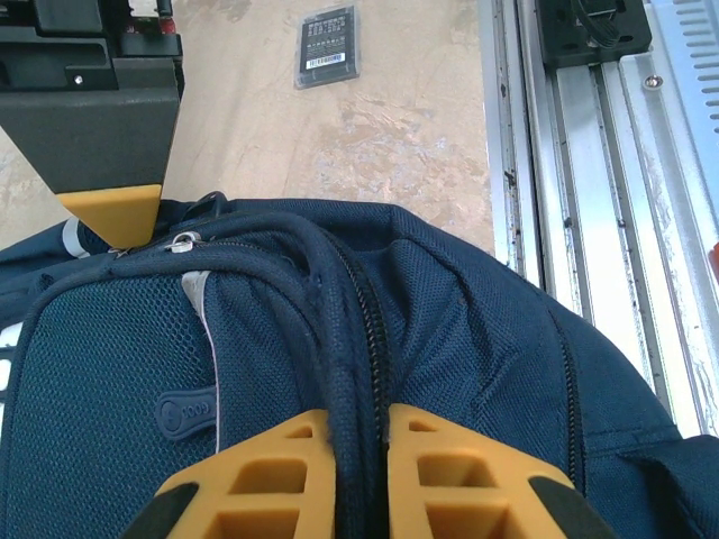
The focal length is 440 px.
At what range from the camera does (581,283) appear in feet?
0.825

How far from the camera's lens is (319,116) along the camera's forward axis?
1.176 ft

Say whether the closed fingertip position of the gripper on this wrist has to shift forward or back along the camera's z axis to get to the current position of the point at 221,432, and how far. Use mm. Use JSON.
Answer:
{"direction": "forward", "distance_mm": 30}

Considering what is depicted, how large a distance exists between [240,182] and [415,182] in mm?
139

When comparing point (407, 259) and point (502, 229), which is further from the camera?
point (502, 229)

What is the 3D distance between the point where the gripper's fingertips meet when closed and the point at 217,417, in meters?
0.051

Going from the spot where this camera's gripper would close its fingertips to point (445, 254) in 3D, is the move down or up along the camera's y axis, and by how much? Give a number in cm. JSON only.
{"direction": "up", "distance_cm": 3.8}

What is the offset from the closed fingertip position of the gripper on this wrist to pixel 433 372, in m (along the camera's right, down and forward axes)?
(0.022, -0.004, 0.031)

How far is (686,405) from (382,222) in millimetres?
182

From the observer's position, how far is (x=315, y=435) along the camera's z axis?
7.8cm

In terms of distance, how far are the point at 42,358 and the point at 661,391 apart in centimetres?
27.2

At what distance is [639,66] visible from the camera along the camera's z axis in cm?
30.3

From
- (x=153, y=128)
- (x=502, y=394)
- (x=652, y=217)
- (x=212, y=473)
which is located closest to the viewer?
(x=212, y=473)

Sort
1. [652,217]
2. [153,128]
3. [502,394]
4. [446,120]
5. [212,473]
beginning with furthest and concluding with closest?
[446,120], [652,217], [153,128], [502,394], [212,473]

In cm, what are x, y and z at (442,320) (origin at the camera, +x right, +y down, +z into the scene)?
(2.6, 1.6, 13.3)

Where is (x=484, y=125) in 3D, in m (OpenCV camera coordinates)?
(0.094, -0.102, 0.315)

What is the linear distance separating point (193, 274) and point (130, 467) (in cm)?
6.5

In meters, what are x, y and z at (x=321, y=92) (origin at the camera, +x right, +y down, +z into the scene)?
(-0.028, -0.148, 0.370)

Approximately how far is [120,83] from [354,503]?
0.511 ft

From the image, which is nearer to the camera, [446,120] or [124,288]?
[124,288]

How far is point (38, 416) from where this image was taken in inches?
5.75

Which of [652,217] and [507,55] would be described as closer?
[652,217]

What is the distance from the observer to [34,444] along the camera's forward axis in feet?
0.477

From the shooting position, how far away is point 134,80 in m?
0.154

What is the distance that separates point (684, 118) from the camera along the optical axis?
0.914ft

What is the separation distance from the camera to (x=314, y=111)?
1.191 feet

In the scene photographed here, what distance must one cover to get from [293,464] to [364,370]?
2.2 cm
